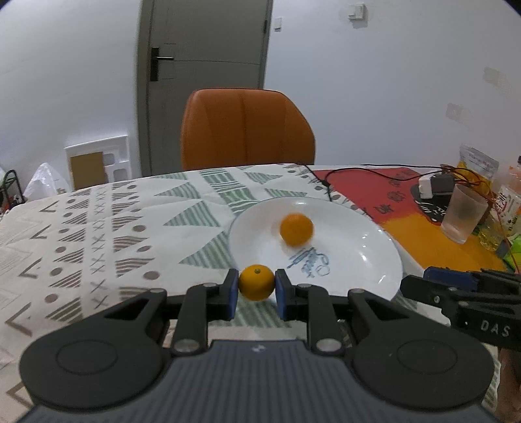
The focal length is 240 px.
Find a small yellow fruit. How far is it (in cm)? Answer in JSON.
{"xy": [256, 279], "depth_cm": 13.6}
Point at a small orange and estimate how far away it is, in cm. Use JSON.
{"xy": [295, 226], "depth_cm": 29.2}
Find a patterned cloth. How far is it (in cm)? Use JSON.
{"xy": [78, 253], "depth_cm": 24.9}
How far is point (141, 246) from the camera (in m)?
0.28
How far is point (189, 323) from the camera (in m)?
0.07
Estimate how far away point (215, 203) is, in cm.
37.7
